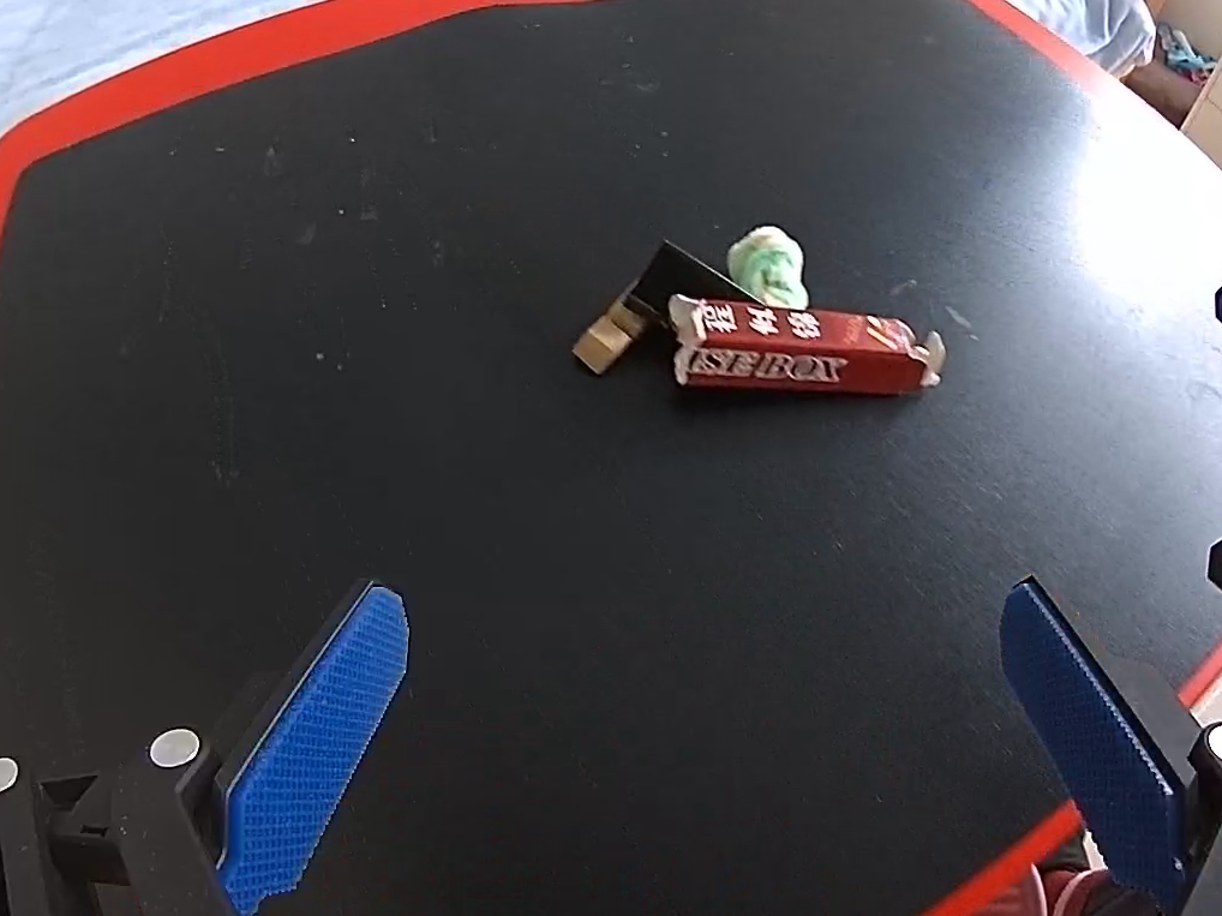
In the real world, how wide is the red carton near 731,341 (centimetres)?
About 2.5 cm, judging by the image.

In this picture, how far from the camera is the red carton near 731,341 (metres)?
It's roughly 0.222 m from the lens.

